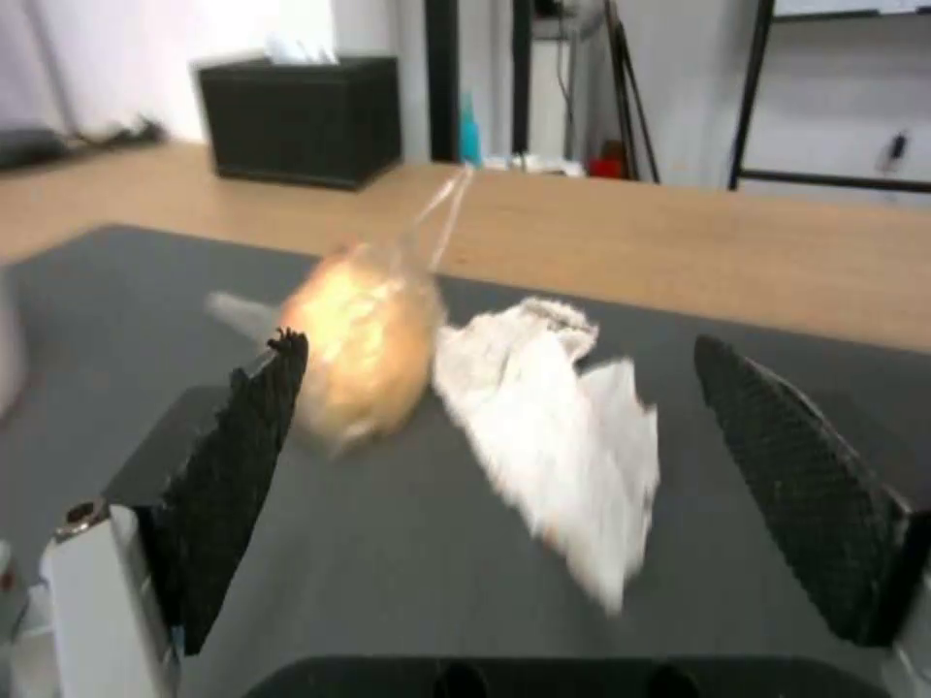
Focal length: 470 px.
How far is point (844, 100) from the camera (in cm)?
219.7
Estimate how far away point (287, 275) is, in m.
0.375
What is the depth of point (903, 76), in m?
2.098
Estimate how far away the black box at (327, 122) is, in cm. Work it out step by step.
True size ≈ 21.7 cm
Edges: (208, 124), (399, 122)
Size in the image = sqrt((399 - 208)^2 + (124 - 122)^2) = 191 px
Depth = focal length * true size / size in the image = 470 * 21.7 / 191 = 53.4 cm
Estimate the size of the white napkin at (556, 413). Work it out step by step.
True size ≈ 14.5 cm
Edges: (496, 314), (643, 556)
Size in the image = sqrt((643 - 496)^2 + (556 - 314)^2) = 283 px
